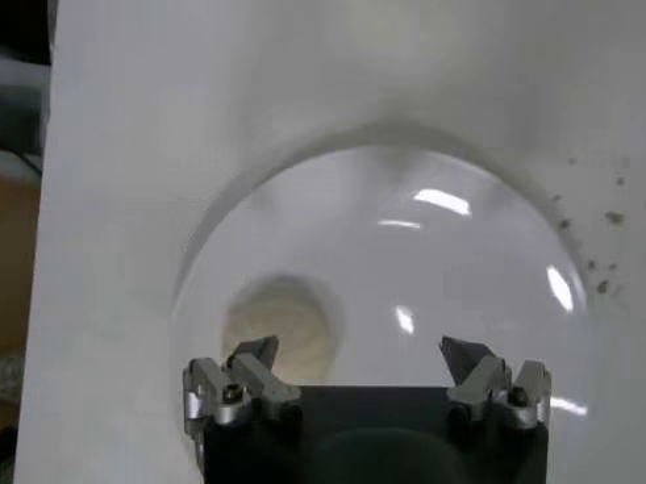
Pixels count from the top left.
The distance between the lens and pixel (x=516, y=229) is 0.317m.
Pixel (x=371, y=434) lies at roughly 0.138m from the camera.
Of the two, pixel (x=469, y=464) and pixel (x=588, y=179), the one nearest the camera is pixel (x=469, y=464).
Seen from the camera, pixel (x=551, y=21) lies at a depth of 0.326m.
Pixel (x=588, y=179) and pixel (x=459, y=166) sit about 0.117m from each other.
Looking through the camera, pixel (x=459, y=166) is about 0.306m away.
